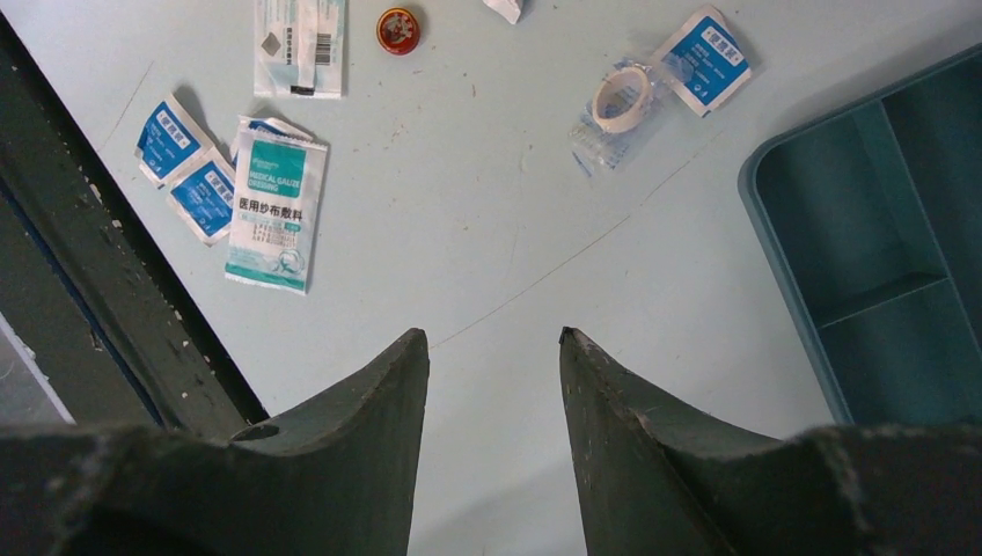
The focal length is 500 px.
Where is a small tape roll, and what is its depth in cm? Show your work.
Location: (629, 75)
Edge pixels: (609, 133), (634, 66)
Apparent size = √((634 − 609)² + (133 − 66)²) = 72 px
True size ≈ 3.9 cm
Depth = focal length × true size / apparent size = 500 × 3.9 / 72 = 27.1 cm
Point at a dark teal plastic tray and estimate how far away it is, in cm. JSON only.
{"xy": [860, 188], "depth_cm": 28.6}
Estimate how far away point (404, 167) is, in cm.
31.8
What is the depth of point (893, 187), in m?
0.276
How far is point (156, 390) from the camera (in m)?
0.359
